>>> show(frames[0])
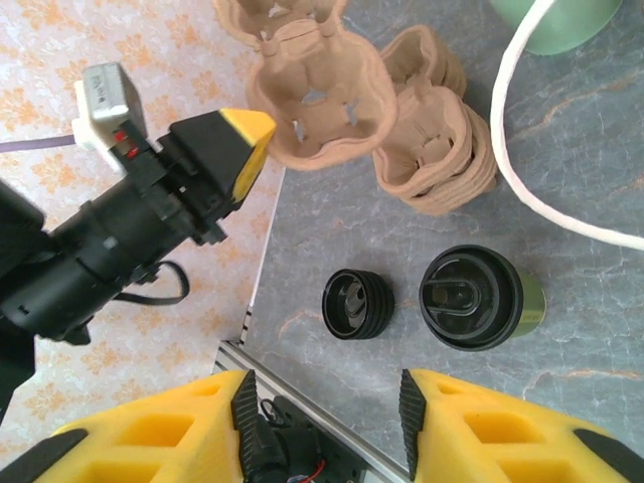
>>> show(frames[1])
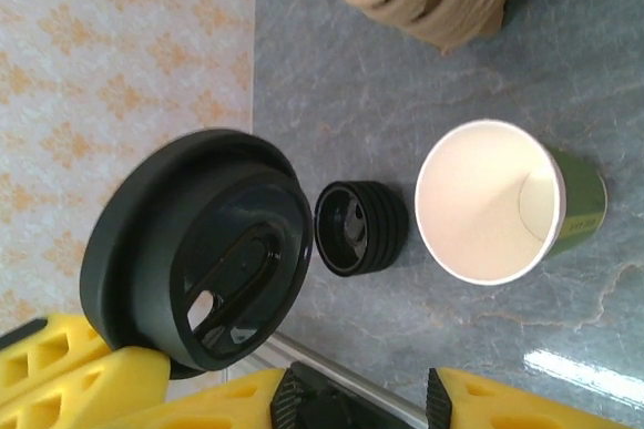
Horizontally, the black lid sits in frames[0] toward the right.
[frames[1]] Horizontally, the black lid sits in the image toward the left.
